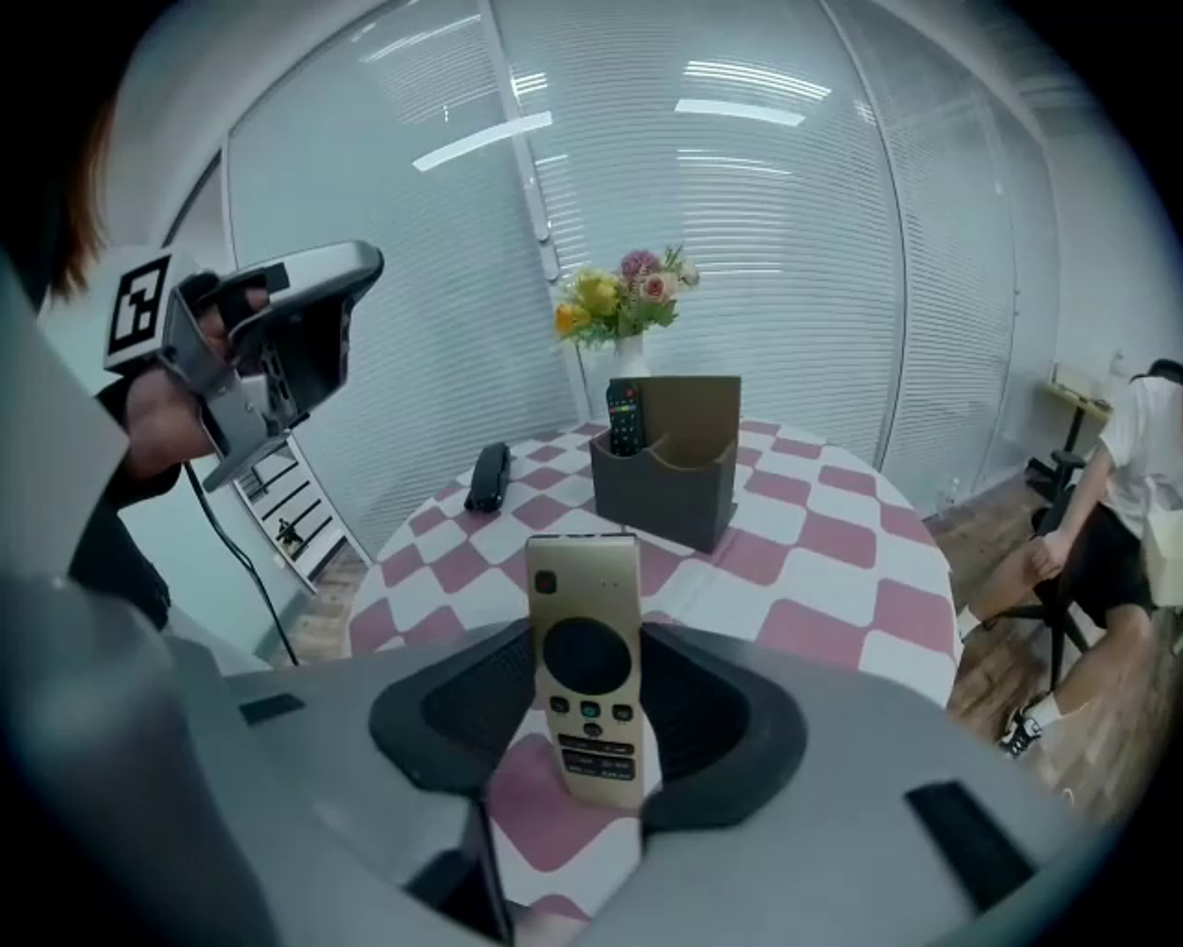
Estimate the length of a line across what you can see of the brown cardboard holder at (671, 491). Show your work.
Physical size ≈ 17.1 cm
Edge pixels: (659, 535), (666, 378)
Apparent size = √((666 − 659)² + (535 − 378)²) = 157 px
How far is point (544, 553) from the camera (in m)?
0.10
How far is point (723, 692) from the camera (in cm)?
5.5
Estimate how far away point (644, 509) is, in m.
0.31
